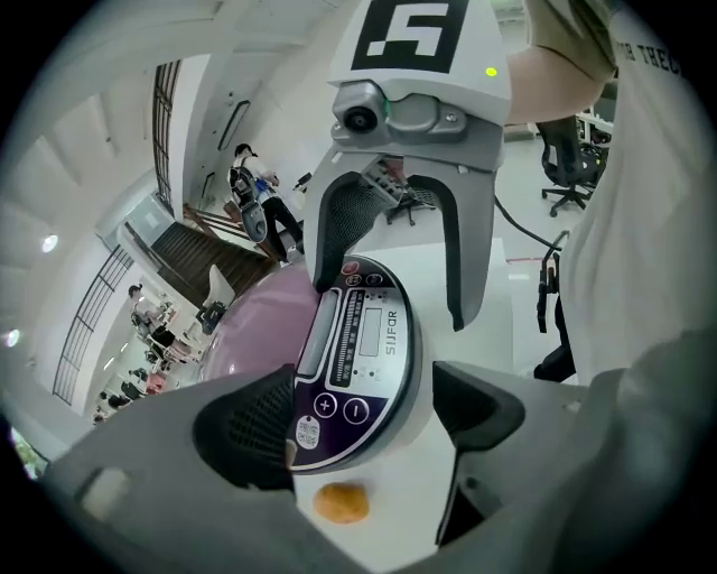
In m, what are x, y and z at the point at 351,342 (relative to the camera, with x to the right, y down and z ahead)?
(-0.007, 0.044, 0.119)

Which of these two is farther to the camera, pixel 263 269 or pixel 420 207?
pixel 263 269

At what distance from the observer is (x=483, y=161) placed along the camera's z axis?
7.8 cm

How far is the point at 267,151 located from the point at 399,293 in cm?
375.0

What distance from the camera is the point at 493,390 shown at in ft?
0.11

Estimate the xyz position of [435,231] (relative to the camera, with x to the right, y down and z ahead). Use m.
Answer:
(0.815, -0.555, 1.720)

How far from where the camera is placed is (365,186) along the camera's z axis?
0.14m

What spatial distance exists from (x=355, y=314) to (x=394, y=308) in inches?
1.26

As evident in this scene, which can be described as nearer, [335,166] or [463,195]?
[463,195]

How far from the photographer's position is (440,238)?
5.356ft

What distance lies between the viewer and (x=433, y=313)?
12.87 inches

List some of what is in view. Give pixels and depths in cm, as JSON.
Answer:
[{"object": "panel", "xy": [359, 359], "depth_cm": 11.0}]

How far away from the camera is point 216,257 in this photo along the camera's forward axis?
3.00 m

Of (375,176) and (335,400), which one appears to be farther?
(375,176)

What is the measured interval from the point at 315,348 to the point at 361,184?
0.14m

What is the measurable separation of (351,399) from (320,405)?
0.02 meters

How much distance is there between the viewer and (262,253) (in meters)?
2.92

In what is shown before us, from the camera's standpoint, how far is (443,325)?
0.30 meters
